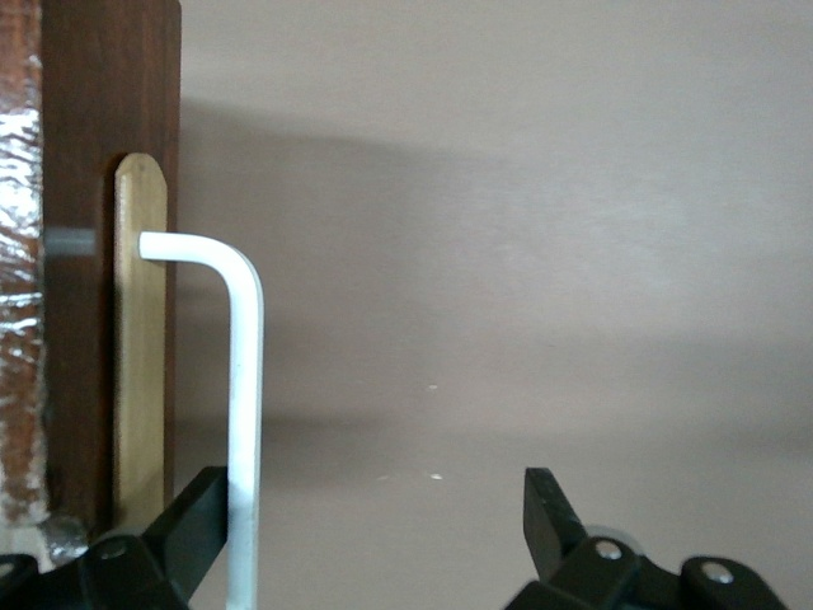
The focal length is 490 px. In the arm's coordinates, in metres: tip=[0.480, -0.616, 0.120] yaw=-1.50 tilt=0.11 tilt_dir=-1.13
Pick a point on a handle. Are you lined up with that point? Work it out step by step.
Handle: at (243, 381)
Spot straight below the gripper: (371, 405)
Error right in the picture ≈ -0.038 m
Error up in the picture ≈ 0.045 m
Picture right, in the arm's axes = (cos(yaw), sin(yaw)) = (cos(-1.50), sin(-1.50)) = (0.071, -0.997)
Picture up, in the arm's axes = (-sin(yaw), cos(yaw)) = (0.997, 0.071)
Move = error right × picture right + error up × picture up = -0.038 × (0.071, -0.997) + 0.045 × (0.997, 0.071) = (0.042, 0.041) m
Target = tip + move = (0.480, -0.616) + (0.042, 0.041) = (0.522, -0.575) m
Length of the move = √(0.042² + 0.041²) = 0.059 m
Lined up (within 0.02 m)? 0.059 ≥ 0.02, so no
